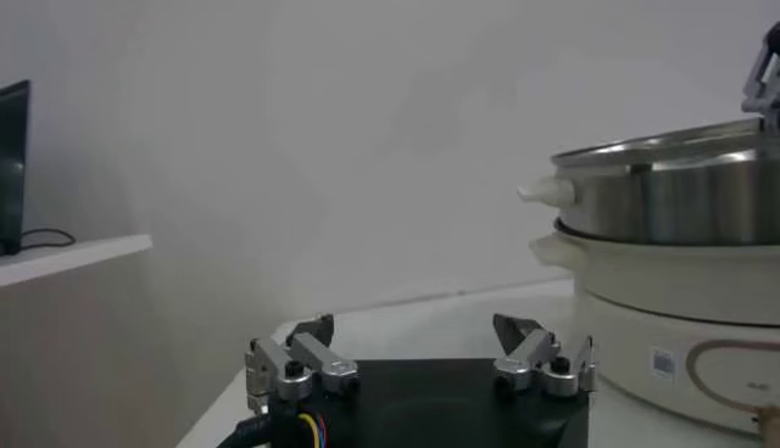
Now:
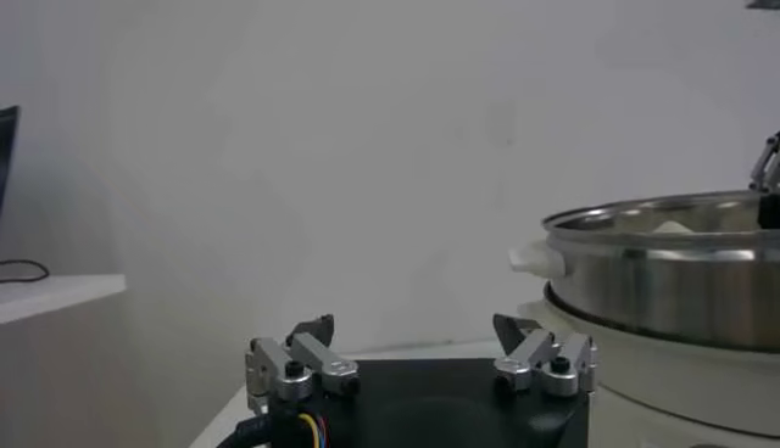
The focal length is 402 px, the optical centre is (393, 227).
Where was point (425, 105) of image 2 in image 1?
[429, 60]
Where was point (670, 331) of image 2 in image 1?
[677, 237]
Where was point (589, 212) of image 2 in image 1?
[597, 151]
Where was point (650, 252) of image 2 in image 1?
[656, 165]
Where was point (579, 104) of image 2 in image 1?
[582, 51]
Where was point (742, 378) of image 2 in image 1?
[744, 273]
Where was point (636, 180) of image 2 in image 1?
[640, 125]
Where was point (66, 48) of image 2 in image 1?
[68, 21]
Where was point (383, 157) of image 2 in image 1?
[389, 115]
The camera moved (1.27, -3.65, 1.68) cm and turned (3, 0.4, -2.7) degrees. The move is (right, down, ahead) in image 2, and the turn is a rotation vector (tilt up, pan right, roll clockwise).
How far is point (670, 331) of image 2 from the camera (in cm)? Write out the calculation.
In image 1: (677, 237)
Lens distortion: small
Without the rotation = (677, 237) rotated by (-3, -0.4, 2.7) degrees = (673, 271)
Shift in y = 271 − 331 = -60 px
Pixels from centre = 271 − 227 = 44 px
Depth = (focal length × move down − pixels from centre × move ahead) ÷ shift = (402 × (-3.65) − 44 × 1.68) ÷ (-60) = (-1467.3 − 73.92) ÷ (-60) = -1541.22 ÷ (-60) = 25.7 cm
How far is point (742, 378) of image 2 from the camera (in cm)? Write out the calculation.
In image 1: (744, 273)
Lens distortion: small
Without the rotation = (744, 273) rotated by (-3, -0.4, 2.7) degrees = (739, 311)
Shift in y = 311 − 378 = -67 px
Pixels from centre = 311 − 227 = 84 px
Depth = (focal length × move down − pixels from centre × move ahead) ÷ shift = (402 × (-3.65) − 84 × 1.68) ÷ (-67) = (-1467.3 − 141.12) ÷ (-67) = -1608.42 ÷ (-67) = 24.0 cm
